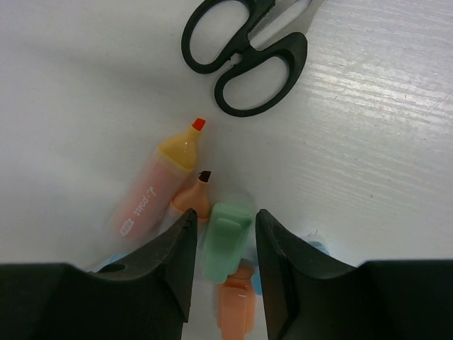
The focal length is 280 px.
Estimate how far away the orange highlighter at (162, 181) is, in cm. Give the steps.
Real size ≈ 2.2 cm
Opposite edges: (143, 168), (177, 191)
Size in the image = √((177 - 143)² + (191 - 168)²) = 41 px
Distance = focal length × real size / size in the image = 280 × 2.2 / 41 = 15.0 cm
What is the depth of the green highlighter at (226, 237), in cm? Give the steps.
Real size ≈ 4.5 cm
Opposite edges: (214, 281), (235, 205)
Size in the image = √((235 - 214)² + (281 - 205)²) = 79 px
Distance = focal length × real size / size in the image = 280 × 4.5 / 79 = 15.9 cm
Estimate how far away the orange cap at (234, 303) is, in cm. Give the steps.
Real size ≈ 2.2 cm
Opposite edges: (219, 303), (255, 303)
Size in the image = 255 - 219 = 36 px
Distance = focal length × real size / size in the image = 280 × 2.2 / 36 = 17.1 cm
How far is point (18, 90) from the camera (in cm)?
16.2
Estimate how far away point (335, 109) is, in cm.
13.8
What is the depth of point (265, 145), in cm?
14.8
